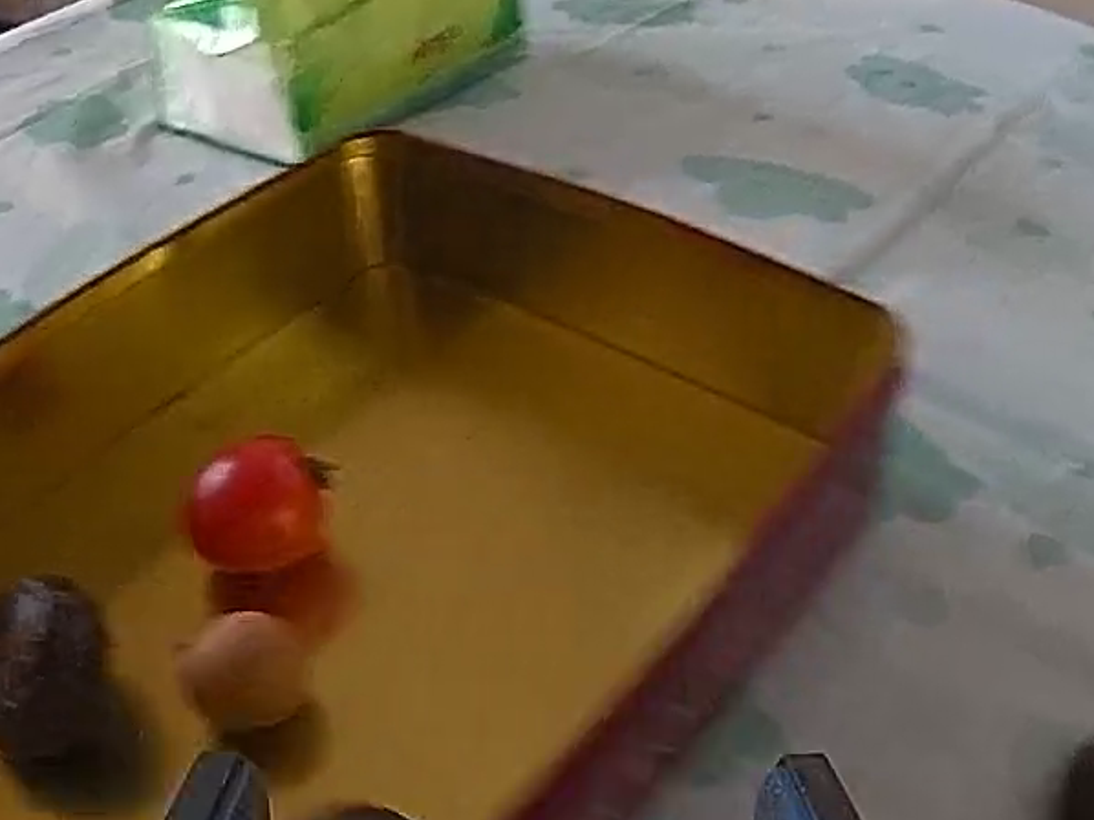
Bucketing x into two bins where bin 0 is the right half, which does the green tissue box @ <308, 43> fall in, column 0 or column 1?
column 1
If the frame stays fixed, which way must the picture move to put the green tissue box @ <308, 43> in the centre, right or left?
right
